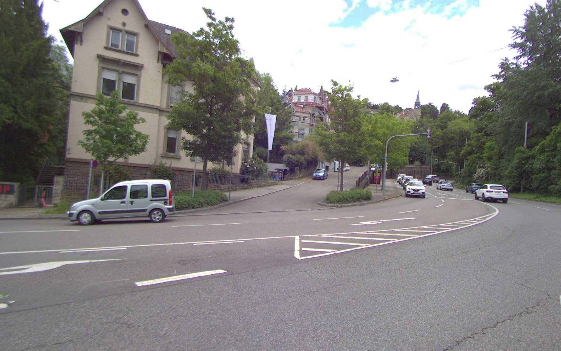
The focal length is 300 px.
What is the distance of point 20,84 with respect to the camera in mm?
18056

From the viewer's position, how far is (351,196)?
2255 cm

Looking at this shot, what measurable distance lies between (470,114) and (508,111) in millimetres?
22483

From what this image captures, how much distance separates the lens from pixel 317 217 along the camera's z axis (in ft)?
41.7

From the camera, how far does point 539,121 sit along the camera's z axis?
1540 inches

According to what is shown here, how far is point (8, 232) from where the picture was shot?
9.24 metres

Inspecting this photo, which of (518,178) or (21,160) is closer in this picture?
(21,160)

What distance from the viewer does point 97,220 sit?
12.0 metres

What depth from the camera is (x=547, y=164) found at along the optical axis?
1322 inches

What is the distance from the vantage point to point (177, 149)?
2520 centimetres

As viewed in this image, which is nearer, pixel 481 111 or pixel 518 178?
pixel 518 178

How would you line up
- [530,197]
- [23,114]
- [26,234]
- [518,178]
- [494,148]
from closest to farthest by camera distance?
[26,234]
[23,114]
[530,197]
[518,178]
[494,148]

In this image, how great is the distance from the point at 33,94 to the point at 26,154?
17.8 ft

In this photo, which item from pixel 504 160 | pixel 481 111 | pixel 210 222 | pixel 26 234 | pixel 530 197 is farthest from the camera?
pixel 481 111

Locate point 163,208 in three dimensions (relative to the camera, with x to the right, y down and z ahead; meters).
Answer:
(-4.93, 1.36, 12.74)

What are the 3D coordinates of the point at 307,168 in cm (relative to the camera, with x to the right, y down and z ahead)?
(413, -110, 4657)

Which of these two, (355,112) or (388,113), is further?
(388,113)

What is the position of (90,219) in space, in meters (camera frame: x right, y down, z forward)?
(-7.89, 1.76, 12.54)

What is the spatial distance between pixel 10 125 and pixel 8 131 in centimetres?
217

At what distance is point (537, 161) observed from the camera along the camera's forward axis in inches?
1338

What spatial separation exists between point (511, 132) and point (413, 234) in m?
49.1

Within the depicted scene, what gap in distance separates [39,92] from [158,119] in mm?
7835

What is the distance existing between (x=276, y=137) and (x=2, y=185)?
1344 inches
